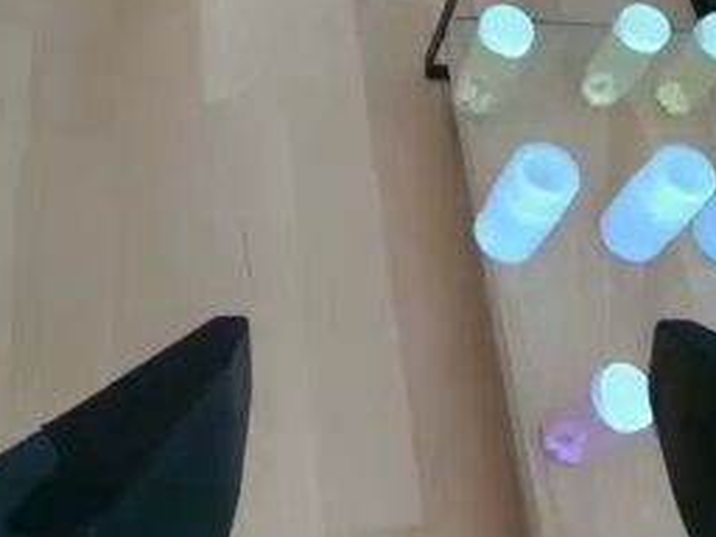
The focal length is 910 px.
Judging from the image, the white bottle @ [667, 191] is about 6.4 centimetres long.
A gripper closing on the white bottle @ [667, 191] needs an opening of about 3.3 centimetres.
